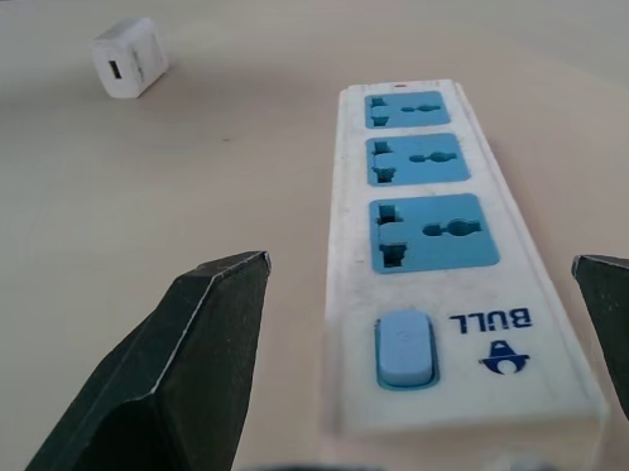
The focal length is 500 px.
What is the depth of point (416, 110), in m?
0.206
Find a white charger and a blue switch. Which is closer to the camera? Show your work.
White charger: pixel (130, 57), depth ≈ 30.4 cm
Blue switch: pixel (404, 346), depth ≈ 10.4 cm
Comparison: 10.4 < 30.4
Closer: blue switch
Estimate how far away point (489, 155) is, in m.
0.174
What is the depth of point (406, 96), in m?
0.216
